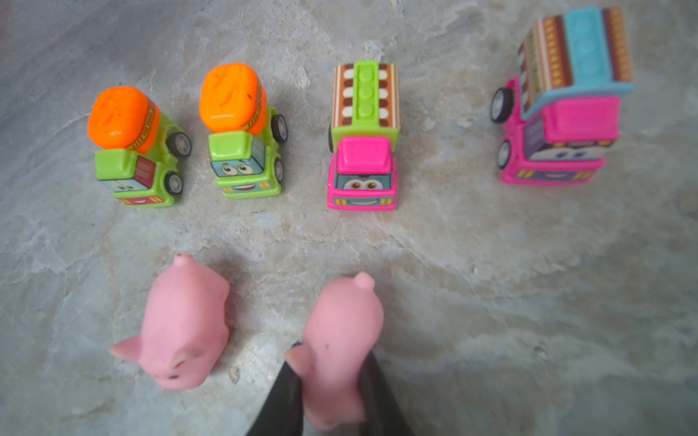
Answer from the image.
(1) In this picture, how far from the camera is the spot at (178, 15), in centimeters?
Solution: The depth is 17.9 centimeters.
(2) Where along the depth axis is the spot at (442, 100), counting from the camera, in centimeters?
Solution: Roughly 12.1 centimeters.
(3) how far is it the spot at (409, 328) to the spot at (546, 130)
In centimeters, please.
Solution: Looks like 8.3 centimeters.
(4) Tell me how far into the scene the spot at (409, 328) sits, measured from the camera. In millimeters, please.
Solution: 99 millimeters or so.
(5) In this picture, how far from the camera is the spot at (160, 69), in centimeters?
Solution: Somewhere near 16.8 centimeters.
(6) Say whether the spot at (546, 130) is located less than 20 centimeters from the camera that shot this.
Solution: yes
